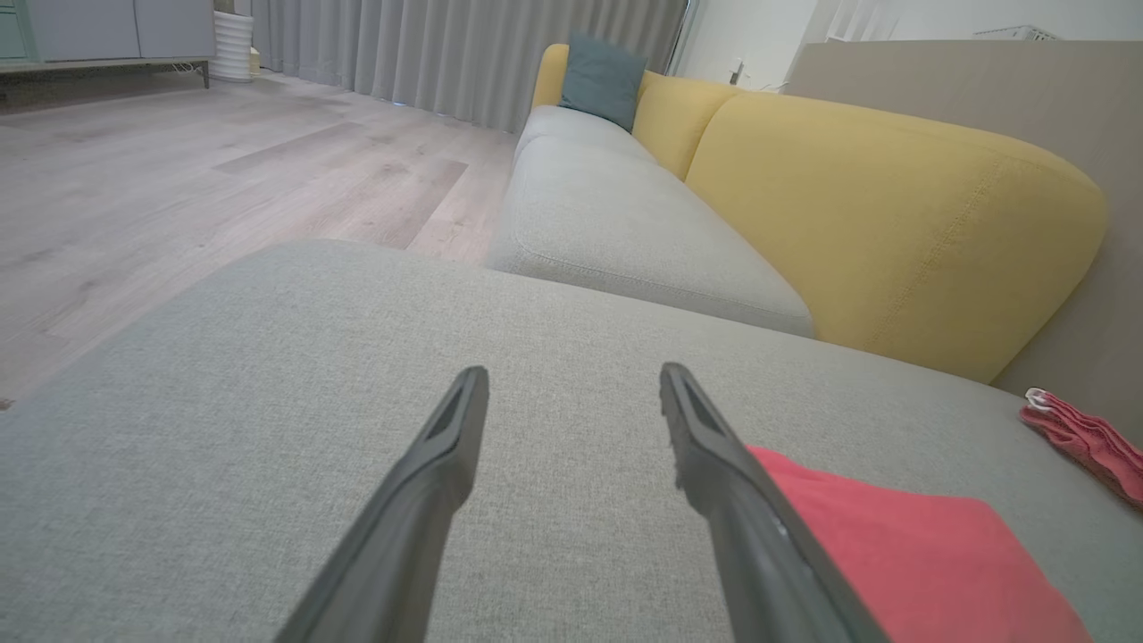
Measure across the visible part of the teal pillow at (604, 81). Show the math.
Physical size ≈ 43.0 cm
Opposite edges: (567, 68), (637, 94)
Size in the image = √((637 − 567)² + (94 − 68)²) = 75 px
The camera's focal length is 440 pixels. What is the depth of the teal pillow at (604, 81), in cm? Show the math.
Depth = focal length × physical size / size in the image = 440 × 43.0 / 75 = 252.3 cm
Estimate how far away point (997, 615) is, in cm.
20.4
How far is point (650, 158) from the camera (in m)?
1.706
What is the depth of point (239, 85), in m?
2.539
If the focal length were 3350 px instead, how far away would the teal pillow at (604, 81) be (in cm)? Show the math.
Depth = focal length × physical size / size in the image = 3350 × 43.0 / 75 = 1920.7 cm
